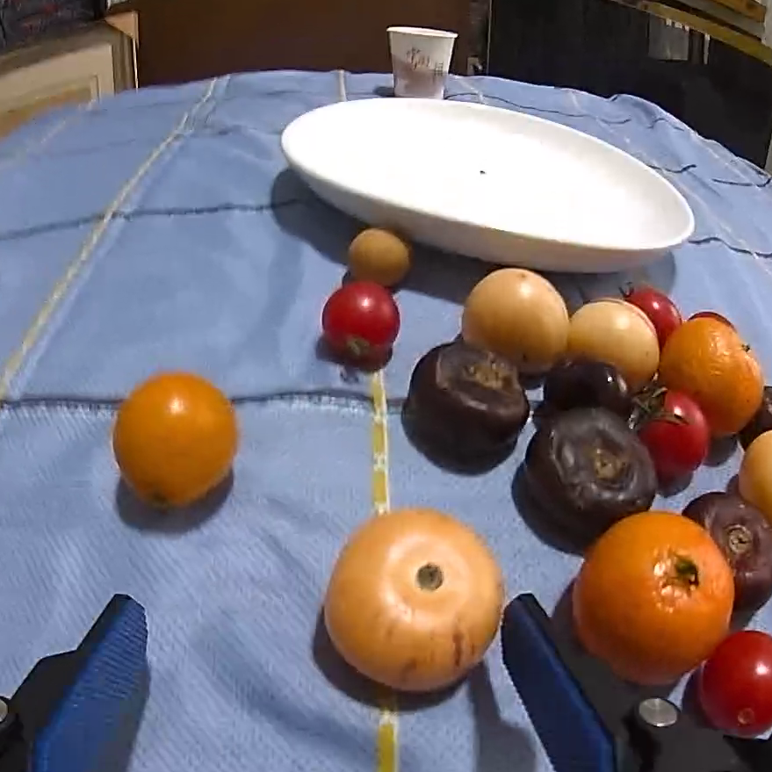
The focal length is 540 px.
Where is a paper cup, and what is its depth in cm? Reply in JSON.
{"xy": [421, 62], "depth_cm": 43.4}
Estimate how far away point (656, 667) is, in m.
0.104
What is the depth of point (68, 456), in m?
0.175
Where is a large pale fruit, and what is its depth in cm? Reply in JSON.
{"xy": [412, 598], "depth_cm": 11.2}
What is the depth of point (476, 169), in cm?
32.0
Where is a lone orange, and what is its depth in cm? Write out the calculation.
Location: (175, 438)
Edges: (175, 371), (175, 508)
Size in pixels = 508 - 371 = 137 px
True size: about 3.8 cm
Distance = focal length * true size / size in pixels = 540 * 3.8 / 137 = 15.0 cm
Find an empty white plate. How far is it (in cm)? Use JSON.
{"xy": [485, 179], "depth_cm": 30.8}
